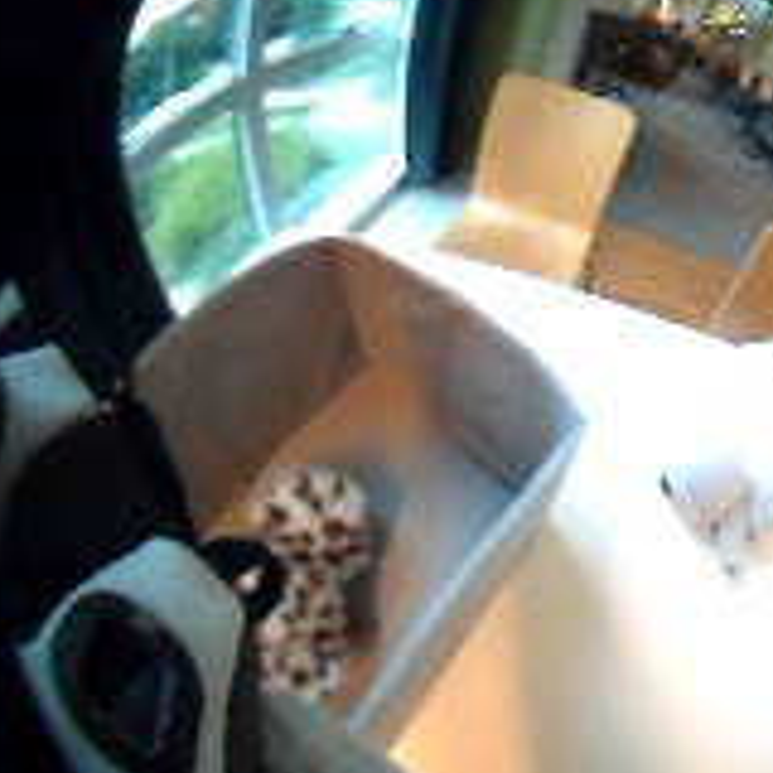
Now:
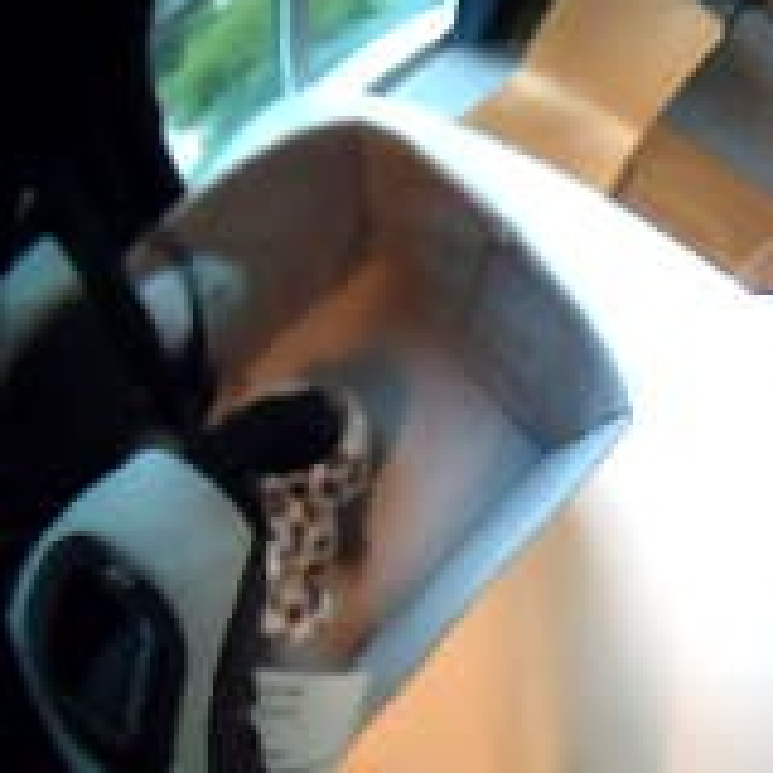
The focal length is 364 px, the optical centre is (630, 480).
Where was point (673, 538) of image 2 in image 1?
[690, 580]
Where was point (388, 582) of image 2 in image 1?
[399, 655]
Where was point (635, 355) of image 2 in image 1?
[614, 414]
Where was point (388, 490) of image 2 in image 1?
[393, 569]
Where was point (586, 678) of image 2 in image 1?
[624, 743]
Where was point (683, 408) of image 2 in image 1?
[671, 452]
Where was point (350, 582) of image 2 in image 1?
[359, 655]
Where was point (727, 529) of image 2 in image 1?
[745, 560]
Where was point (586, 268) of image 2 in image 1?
[555, 349]
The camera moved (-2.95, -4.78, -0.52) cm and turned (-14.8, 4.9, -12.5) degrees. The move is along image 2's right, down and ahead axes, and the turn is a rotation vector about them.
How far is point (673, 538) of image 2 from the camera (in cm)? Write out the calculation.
In image 1: (690, 580)
Lens distortion: small
Without the rotation = (690, 580) rotated by (14.8, -4.9, 12.5) degrees = (645, 491)
Disparity in y = 491 - 538 = -47 px
Pixels from centre = 491 - 480 = 11 px
Depth = (focal length * move down - pixels from centre * move ahead) / disparity = (364 * (-4.78) - 11 * (-0.52)) / (-47) = (-1739.92 - (-5.72)) / (-47) = -1734.2 / (-47) = 36.9 cm
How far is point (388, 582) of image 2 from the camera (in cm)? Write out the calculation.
In image 1: (399, 655)
Lens distortion: too large to triangulate
Depth: about 24.0 cm
